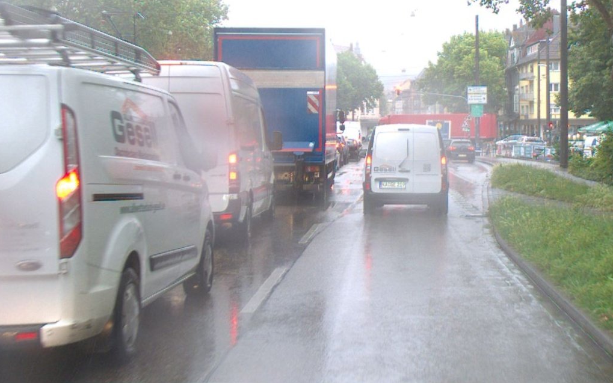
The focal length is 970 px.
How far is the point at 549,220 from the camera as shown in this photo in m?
13.4

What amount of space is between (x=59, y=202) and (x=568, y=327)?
428 centimetres

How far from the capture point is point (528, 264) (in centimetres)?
1150

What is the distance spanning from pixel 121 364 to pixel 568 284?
4.91 metres

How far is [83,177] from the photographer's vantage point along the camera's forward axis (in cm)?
610

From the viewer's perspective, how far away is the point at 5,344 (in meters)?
6.01

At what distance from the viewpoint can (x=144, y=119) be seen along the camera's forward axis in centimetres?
754

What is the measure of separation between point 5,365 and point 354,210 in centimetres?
1646

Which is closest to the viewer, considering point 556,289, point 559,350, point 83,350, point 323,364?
point 83,350

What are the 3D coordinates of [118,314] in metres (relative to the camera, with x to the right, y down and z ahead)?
(-1.18, 0.74, 6.39)

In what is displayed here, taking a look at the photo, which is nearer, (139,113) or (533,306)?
(139,113)

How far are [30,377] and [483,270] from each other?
6.35m

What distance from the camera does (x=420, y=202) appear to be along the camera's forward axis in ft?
62.9

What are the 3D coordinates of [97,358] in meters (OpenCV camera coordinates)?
(-1.25, 0.96, 6.12)

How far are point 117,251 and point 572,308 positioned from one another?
432 cm

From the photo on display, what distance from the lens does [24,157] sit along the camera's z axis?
235 inches

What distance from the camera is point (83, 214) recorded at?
6.09 meters

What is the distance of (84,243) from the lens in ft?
19.9

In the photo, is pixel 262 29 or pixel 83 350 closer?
pixel 83 350

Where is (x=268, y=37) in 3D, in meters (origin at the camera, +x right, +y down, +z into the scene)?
(-0.85, -3.35, 22.25)

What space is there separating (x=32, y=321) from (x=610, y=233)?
7381 mm

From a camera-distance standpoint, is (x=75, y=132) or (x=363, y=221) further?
(x=363, y=221)

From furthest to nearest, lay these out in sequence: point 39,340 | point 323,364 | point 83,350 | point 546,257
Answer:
1. point 323,364
2. point 546,257
3. point 83,350
4. point 39,340
